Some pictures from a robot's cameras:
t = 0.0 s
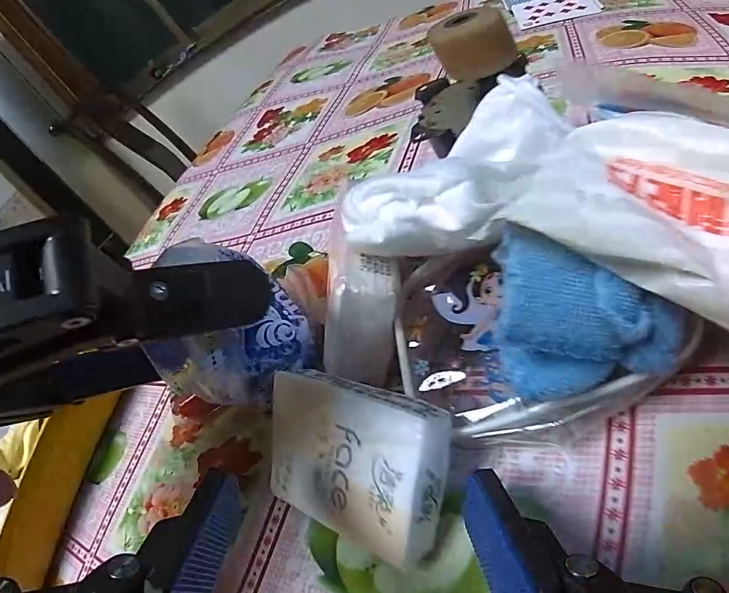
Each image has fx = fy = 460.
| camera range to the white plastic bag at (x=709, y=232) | 7.6 centimetres |
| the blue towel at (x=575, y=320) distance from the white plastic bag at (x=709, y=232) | 3.7 centimetres |
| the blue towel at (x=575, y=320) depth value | 9.0 centimetres |
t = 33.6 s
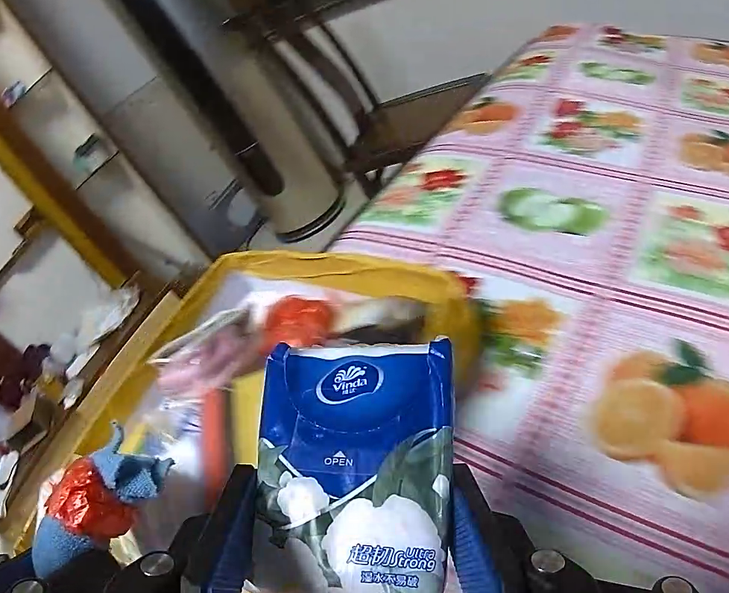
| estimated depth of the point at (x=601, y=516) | 16.6 centimetres |
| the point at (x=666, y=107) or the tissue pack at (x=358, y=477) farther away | The point at (x=666, y=107) |
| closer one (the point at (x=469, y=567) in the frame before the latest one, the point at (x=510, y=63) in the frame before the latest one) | The point at (x=469, y=567) in the frame before the latest one |
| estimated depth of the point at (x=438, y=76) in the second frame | 150.6 centimetres |
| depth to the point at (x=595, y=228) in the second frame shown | 28.5 centimetres |
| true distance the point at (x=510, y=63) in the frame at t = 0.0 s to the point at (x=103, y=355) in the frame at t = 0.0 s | 20.8 centimetres |
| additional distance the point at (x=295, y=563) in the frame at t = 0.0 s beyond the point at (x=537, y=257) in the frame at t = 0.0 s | 5.7 centimetres |
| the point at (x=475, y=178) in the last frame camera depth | 37.1 centimetres |
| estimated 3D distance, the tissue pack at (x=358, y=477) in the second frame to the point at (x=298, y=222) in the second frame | 204.5 centimetres |
